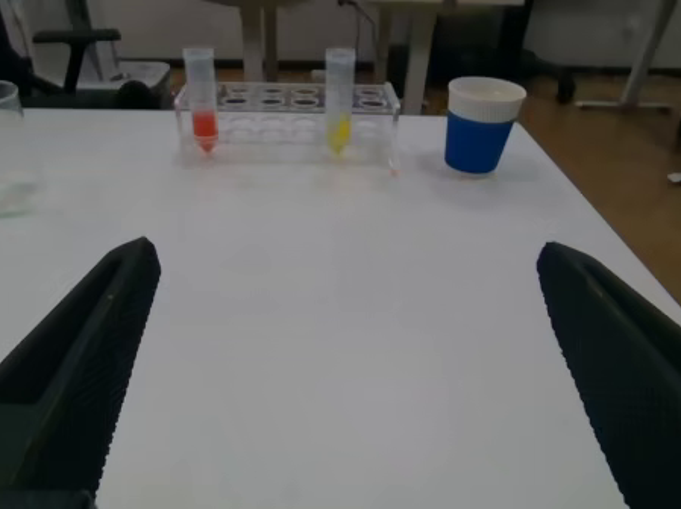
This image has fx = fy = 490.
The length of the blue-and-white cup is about 0.103 m.
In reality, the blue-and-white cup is 0.063 m wide.
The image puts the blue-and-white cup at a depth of 0.526 m.
